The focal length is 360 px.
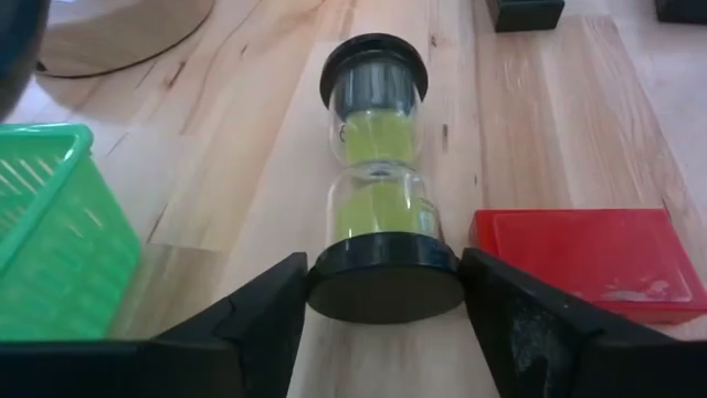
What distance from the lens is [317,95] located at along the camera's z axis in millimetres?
194

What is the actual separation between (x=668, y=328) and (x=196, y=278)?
16.3 centimetres

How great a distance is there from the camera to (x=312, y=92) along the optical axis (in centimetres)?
19.6

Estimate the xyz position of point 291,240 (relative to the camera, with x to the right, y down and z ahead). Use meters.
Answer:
(-0.026, 0.015, 0.144)

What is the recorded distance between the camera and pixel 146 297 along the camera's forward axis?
0.444 feet

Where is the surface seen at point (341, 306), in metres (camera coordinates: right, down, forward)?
(-0.004, 0.030, 0.104)

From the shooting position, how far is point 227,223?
15.2cm

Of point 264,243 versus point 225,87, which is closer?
point 264,243

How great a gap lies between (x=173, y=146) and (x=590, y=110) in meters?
0.21

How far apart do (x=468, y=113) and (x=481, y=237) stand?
0.08 m

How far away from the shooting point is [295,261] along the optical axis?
95 millimetres

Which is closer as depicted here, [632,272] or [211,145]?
[632,272]

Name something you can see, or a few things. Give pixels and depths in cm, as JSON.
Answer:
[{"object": "hourglass", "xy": [376, 189], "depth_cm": 10.4}, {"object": "flat red block", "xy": [584, 260], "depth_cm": 11.1}, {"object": "black end cap", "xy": [384, 280], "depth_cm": 9.3}]

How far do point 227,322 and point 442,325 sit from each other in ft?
0.26

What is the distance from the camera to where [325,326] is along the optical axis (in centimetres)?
12.3

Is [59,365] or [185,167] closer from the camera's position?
[59,365]

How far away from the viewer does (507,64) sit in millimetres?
193

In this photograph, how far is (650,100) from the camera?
0.17 meters
